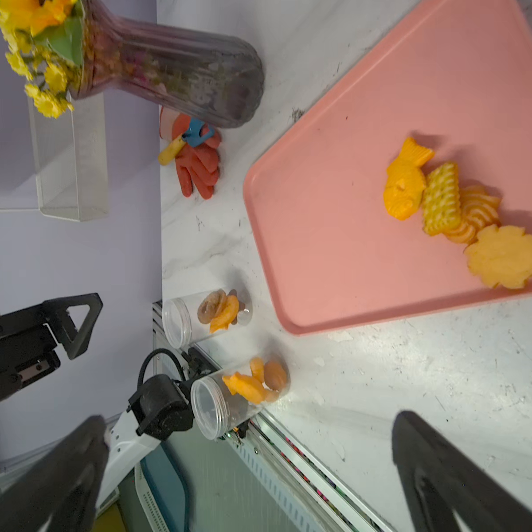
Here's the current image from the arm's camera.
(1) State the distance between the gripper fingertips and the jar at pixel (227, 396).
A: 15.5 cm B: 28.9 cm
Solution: B
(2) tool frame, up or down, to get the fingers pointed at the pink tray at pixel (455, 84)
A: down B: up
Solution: B
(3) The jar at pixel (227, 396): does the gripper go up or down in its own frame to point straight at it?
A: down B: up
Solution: A
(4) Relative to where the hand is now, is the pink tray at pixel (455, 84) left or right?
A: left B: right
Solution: B
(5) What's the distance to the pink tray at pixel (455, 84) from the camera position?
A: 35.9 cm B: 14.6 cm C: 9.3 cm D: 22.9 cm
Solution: D
